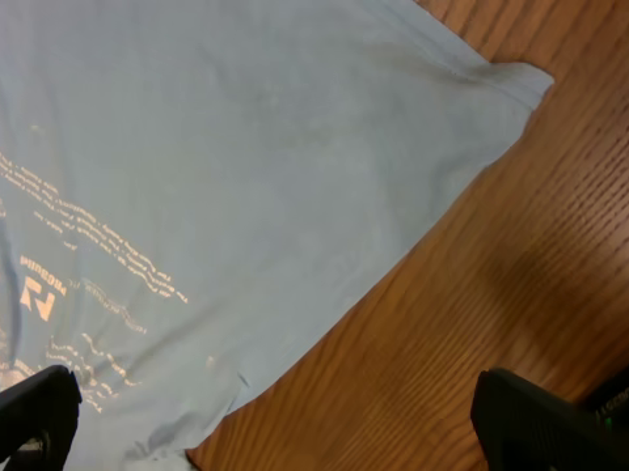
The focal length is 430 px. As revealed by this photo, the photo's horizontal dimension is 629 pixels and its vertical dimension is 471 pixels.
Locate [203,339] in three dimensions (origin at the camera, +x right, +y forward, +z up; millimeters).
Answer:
(-92, 343, -86)

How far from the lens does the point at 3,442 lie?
66 mm

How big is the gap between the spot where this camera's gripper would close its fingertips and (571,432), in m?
0.055

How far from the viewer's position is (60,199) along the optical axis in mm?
329

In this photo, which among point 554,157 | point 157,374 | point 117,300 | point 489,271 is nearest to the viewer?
point 554,157

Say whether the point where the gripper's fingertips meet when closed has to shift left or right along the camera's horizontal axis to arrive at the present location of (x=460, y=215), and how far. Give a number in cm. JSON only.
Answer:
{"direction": "right", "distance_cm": 8.9}

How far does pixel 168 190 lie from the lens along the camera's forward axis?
0.295 metres

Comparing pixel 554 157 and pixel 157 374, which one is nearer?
pixel 554 157

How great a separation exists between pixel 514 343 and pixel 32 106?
372mm

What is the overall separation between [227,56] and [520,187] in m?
0.178

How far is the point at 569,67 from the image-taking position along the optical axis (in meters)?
0.204

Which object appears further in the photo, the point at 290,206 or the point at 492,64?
the point at 290,206

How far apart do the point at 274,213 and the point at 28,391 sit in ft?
0.691

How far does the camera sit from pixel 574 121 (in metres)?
0.212

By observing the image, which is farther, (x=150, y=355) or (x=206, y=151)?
(x=150, y=355)

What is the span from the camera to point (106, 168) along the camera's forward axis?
0.994 ft

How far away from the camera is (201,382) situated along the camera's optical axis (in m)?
0.365

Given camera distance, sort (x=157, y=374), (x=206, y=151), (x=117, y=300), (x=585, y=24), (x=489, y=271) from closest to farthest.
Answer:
(x=585, y=24) → (x=489, y=271) → (x=206, y=151) → (x=117, y=300) → (x=157, y=374)

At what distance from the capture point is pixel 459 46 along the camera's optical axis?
212 millimetres

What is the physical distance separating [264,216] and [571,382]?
8.01 inches

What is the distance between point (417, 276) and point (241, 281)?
123 mm

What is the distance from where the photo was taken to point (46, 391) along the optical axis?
0.257 ft

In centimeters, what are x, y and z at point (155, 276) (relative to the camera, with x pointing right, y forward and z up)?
(-12.8, 33.1, -3.3)

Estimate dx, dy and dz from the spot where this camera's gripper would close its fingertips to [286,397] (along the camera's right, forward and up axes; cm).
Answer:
(-1.4, 24.7, -9.6)

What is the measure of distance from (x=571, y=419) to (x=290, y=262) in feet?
0.741

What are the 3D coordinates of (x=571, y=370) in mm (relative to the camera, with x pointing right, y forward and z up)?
(146, 256, -78)

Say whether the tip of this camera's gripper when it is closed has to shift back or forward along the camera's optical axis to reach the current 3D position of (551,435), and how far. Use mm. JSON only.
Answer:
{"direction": "back", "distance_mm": 20}
